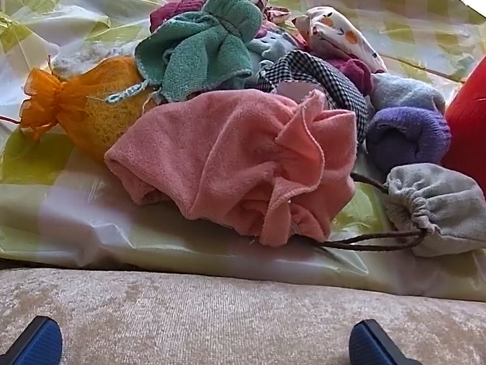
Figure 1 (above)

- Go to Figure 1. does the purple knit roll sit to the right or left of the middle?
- right
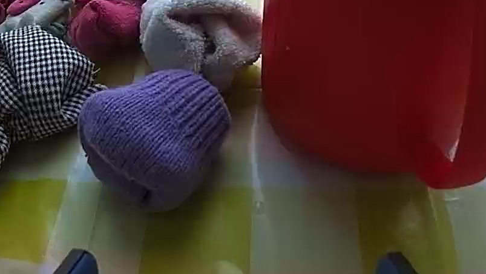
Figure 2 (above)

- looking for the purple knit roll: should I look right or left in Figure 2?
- left
